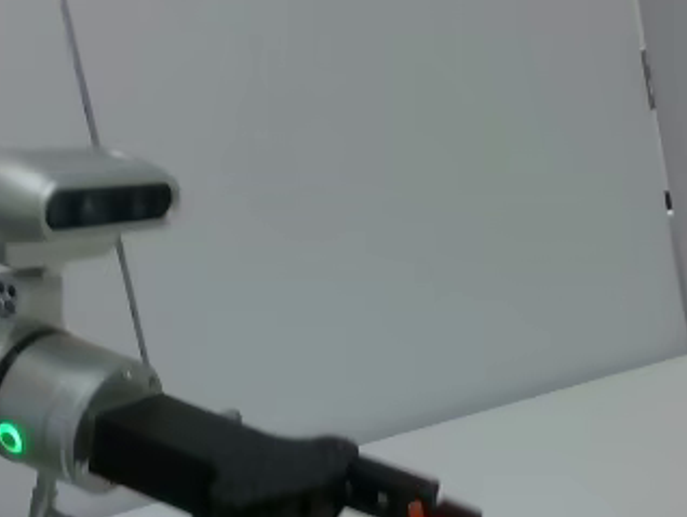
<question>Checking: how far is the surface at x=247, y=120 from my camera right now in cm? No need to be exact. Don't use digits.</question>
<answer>eighty-seven centimetres</answer>
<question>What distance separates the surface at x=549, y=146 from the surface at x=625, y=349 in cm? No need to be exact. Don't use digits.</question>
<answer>sixteen centimetres</answer>
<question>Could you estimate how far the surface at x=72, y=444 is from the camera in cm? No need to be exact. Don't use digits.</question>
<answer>fifty-two centimetres</answer>
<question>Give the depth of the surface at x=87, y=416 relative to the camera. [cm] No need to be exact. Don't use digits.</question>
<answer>fifty-two centimetres</answer>
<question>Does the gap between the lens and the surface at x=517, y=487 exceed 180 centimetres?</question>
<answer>no</answer>
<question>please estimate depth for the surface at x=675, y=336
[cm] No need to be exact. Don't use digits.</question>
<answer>ninety-eight centimetres</answer>
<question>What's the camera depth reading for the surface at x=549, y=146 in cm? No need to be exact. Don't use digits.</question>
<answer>ninety-four centimetres</answer>
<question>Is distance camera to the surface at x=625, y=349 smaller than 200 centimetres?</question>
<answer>yes</answer>
